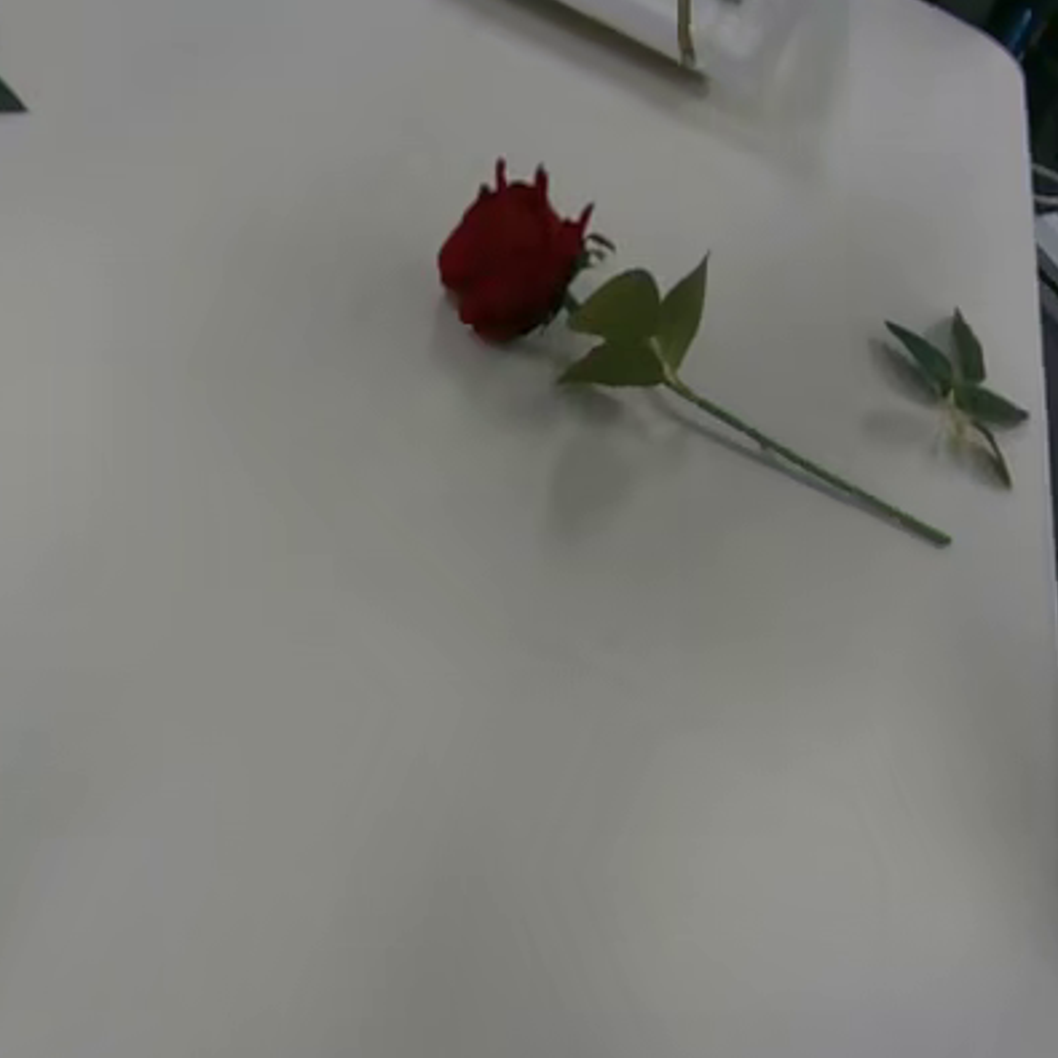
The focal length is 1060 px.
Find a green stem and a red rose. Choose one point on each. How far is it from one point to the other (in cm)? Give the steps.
Green stem: at (839, 486), depth ≈ 56.4 cm
Red rose: at (510, 266), depth ≈ 50.7 cm
Difference across the image ≈ 20.4 cm
Depth difference = 56.4 - 50.7 = 5.7 cm
Straight-line distance = √(difference across the image² + depth difference²) = √(20.4² + 5.7²) = 21.2 cm
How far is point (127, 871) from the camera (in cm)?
35.0
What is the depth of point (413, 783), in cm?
39.9
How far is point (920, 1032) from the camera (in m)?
0.41
